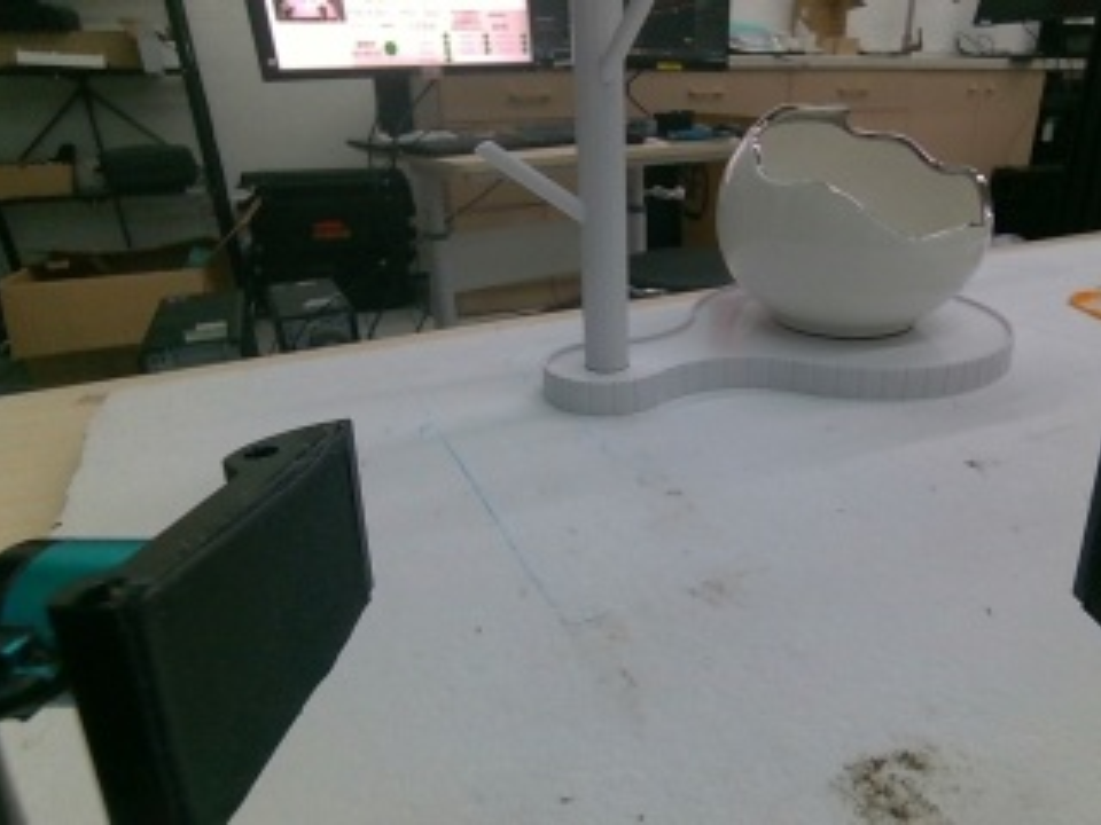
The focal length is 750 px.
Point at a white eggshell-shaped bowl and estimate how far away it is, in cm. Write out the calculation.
Location: (851, 221)
Endpoints: (728, 172), (959, 287)
Span in the image = √((959 - 728)² + (287 - 172)²) = 258 px
Actual span ≈ 12.4 cm
Distance from the camera = focal length × actual span / span in the image = 750 × 12.4 / 258 = 36.0 cm
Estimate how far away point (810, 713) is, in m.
0.175
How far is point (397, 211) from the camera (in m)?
2.498
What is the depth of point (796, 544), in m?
0.237
